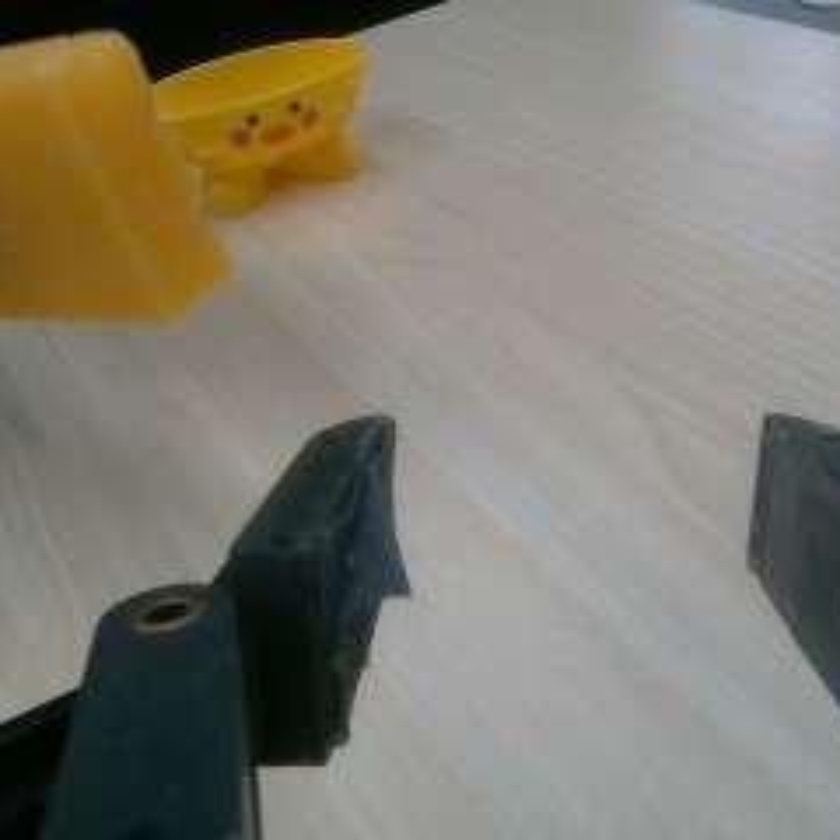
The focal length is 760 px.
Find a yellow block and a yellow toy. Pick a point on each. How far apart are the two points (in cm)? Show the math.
Yellow block: pixel (26, 120), depth ≈ 18.5 cm
Yellow toy: pixel (257, 110), depth ≈ 35.9 cm
Gap across the image ≈ 7.4 cm
Depth gap = 35.9 − 18.5 = 17.4 cm
Total distance = √(gap across the image² + depth gap²) = √(7.4² + 17.4²) = 18.9 cm
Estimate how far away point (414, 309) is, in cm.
32.0
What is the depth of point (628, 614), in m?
0.21
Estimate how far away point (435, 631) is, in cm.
21.3
